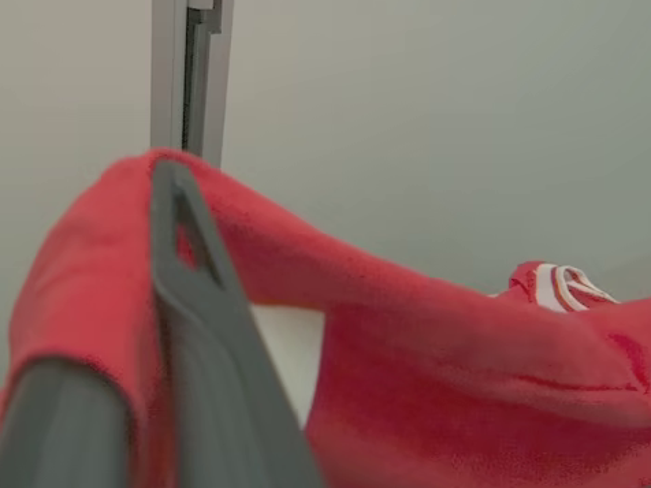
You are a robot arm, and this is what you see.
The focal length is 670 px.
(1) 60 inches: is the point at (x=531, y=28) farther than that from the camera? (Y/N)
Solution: N
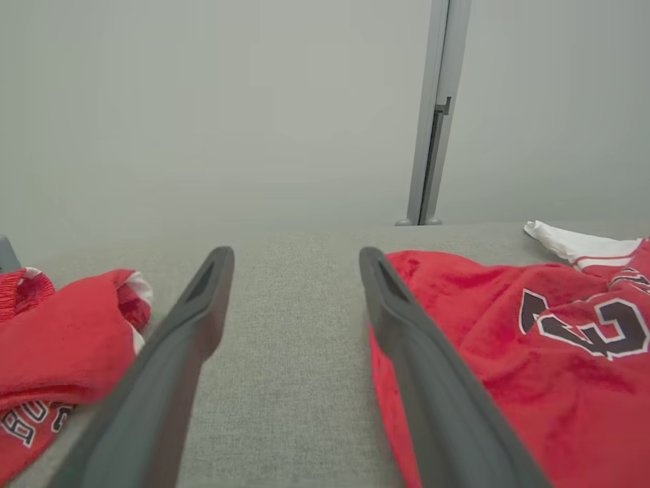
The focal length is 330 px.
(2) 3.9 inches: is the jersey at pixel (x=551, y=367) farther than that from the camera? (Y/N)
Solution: Y
